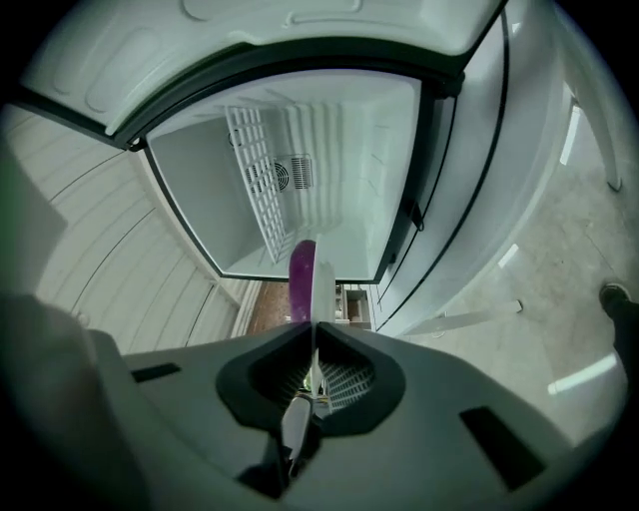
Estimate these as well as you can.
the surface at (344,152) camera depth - 0.34 m.
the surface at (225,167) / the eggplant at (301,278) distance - 0.39 m.
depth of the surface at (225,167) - 0.34 m.
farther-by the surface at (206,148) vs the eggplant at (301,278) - 0.11 m.
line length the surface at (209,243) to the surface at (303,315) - 0.33 m.
